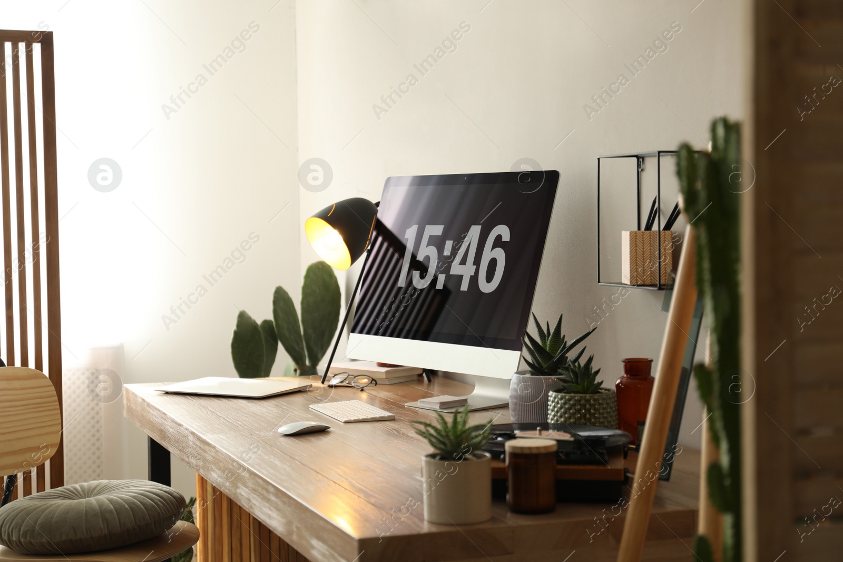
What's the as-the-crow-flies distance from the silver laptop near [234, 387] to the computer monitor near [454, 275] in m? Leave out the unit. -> 0.58
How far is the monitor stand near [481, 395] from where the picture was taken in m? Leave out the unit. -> 2.57
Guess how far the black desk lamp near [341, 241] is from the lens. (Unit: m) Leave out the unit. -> 2.79
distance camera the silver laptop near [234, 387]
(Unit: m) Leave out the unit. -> 2.72
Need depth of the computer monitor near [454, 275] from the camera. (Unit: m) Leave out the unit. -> 2.60
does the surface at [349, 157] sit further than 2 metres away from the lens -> Yep.
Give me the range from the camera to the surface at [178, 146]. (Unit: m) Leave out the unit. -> 3.93
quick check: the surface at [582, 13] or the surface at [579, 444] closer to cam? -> surface at [579, 444]
